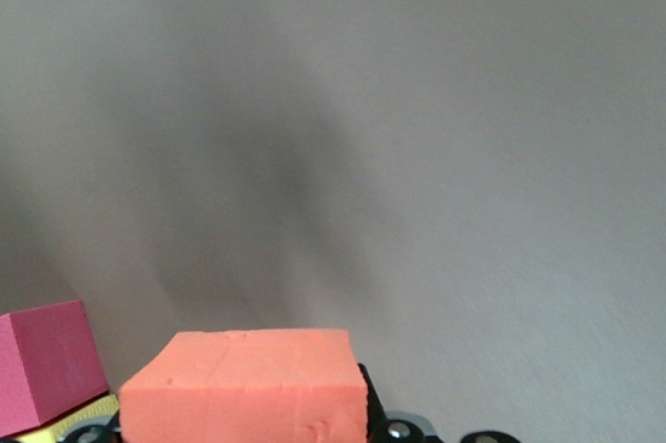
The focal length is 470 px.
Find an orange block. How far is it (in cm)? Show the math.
Pixel: (241, 416)
Opposite edges: (121, 416), (365, 416)
Size in the image = 365 - 121 = 244 px
Real size ~ 5.9 cm
Distance = focal length * real size / size in the image = 470 * 5.9 / 244 = 11.4 cm
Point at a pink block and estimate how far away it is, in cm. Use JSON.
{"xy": [14, 371], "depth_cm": 24.0}
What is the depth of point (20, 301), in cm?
31.3
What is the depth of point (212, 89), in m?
0.29
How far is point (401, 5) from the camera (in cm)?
26.5
